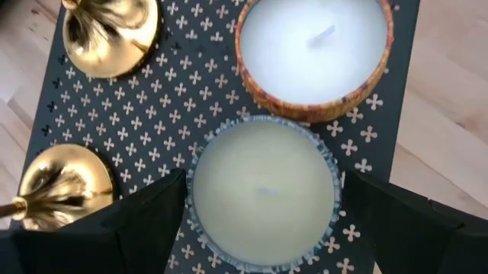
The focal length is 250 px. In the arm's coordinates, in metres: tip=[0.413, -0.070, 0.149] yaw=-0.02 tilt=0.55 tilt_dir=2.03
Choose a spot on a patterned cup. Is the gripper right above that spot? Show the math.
Patterned cup: pixel (262, 189)
Spot straight below the gripper: (268, 182)
Gap right in the image ≈ 0.000 m
Gap up in the image ≈ -0.002 m
Image right, in the arm's axes = (cos(yaw), sin(yaw)) = (cos(-0.02), sin(-0.02)) = (1.000, -0.020)
Image up, in the arm's axes = (-sin(yaw), cos(yaw)) = (0.020, 1.000)
Move = gap right × image right + gap up × image up = 0.000 × (1.000, -0.020) + (-0.002) × (0.020, 1.000) = (0.000, -0.002) m
New position = tip + move = (0.413, -0.070) + (0.000, -0.002) = (0.413, -0.072) m
Distance to move = √(0.000² + (-0.002)²) = 0.002 m
Lined up (within 0.02 m)? 0.002 < 0.02, so yes
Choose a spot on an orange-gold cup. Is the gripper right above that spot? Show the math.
Orange-gold cup: pixel (313, 52)
Spot straight below the gripper: (268, 182)
Gap right in the image ≈ 0.021 m
Gap up in the image ≈ 0.049 m
Image right, in the arm's axes = (cos(yaw), sin(yaw)) = (cos(-0.02), sin(-0.02)) = (1.000, -0.020)
Image up, in the arm's axes = (-sin(yaw), cos(yaw)) = (0.020, 1.000)
Move = gap right × image right + gap up × image up = 0.021 × (1.000, -0.020) + 0.049 × (0.020, 1.000) = (0.022, 0.049) m
New position = tip + move = (0.413, -0.070) + (0.022, 0.049) = (0.435, -0.021) m
Distance to move = √(0.022² + 0.049²) = 0.054 m
Lined up (within 0.02 m)? 0.054 ≥ 0.02, so no
